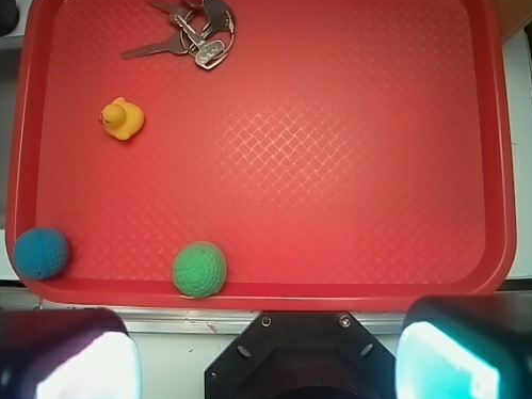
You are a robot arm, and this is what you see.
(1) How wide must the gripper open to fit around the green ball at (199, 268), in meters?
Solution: about 0.038 m
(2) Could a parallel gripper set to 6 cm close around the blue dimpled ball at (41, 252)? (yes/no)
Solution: yes
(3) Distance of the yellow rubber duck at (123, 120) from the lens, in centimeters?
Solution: about 28.4 cm
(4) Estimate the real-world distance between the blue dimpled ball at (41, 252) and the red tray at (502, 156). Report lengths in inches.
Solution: about 14.6 in
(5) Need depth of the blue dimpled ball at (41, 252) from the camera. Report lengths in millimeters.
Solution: about 261 mm
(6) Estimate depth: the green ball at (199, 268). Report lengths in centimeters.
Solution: about 25.0 cm
